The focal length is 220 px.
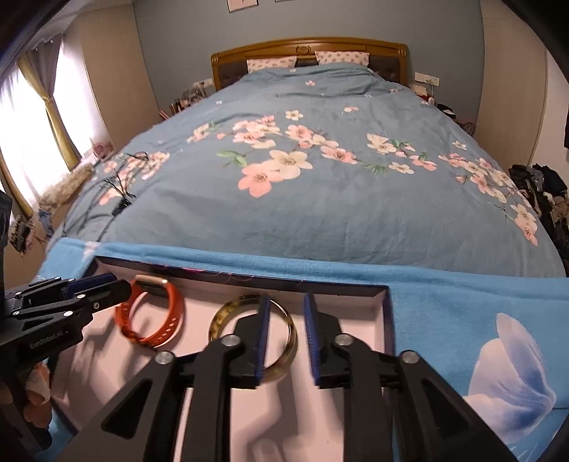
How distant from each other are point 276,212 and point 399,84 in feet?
5.433

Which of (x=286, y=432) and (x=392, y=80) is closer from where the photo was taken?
(x=286, y=432)

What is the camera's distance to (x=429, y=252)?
27.5cm

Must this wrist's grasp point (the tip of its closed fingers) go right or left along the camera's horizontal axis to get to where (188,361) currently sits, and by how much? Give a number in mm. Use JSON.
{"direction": "left", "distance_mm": 39}

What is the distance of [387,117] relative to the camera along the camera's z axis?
26.79 inches

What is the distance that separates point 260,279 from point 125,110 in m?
2.662

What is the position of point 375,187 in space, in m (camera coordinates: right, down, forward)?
(0.157, -0.102, 0.351)

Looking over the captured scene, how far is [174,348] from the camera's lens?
0.469ft

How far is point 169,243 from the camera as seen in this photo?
1.133 feet

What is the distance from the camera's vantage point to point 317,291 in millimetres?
143

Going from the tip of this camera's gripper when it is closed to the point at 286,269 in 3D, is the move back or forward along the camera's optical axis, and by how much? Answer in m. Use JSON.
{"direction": "forward", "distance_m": 0.043}

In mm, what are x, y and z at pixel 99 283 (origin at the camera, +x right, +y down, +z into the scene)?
(-163, 32, 138)

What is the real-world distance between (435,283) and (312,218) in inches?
8.19

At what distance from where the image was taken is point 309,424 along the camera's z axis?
10.2cm

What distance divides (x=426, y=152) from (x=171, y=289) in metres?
0.669

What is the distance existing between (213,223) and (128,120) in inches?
96.77

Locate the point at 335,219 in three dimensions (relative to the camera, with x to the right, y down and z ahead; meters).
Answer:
(0.074, -0.039, 0.315)

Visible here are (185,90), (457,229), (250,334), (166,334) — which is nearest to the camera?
(250,334)

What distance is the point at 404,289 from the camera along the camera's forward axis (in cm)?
14.9

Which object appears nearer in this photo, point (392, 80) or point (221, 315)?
point (221, 315)

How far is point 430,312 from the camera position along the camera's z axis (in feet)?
0.438

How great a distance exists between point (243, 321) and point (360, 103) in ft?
3.438

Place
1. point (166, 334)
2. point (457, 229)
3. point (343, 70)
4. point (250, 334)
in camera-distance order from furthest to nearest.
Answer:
point (343, 70), point (457, 229), point (166, 334), point (250, 334)

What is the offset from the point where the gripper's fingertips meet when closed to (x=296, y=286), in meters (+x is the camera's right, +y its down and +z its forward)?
(0.006, -0.009, 0.016)

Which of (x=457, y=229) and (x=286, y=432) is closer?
(x=286, y=432)

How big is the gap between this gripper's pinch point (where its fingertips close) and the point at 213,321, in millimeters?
61

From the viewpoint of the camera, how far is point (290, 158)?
40.8 cm
